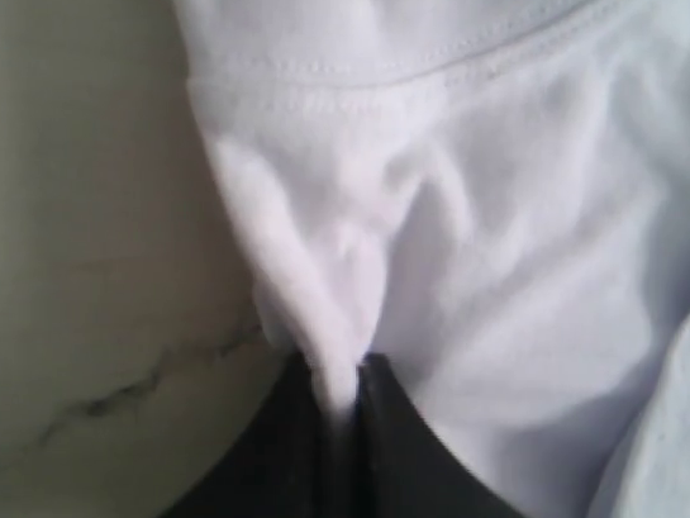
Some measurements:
pixel x=466, y=44 depth value: 12.6 centimeters
pixel x=313, y=391 z-depth: 9.9 centimeters
pixel x=23, y=475 distance from viewpoint: 10.7 centimeters
pixel x=46, y=9 depth value: 10.0 centimeters
depth reading for pixel x=320, y=511: 6.9 centimeters
pixel x=643, y=151/pixel x=256, y=399 farther from lens: Pixel x=643, y=151
pixel x=643, y=151 ↔ pixel x=466, y=44 distance: 5.4 centimeters
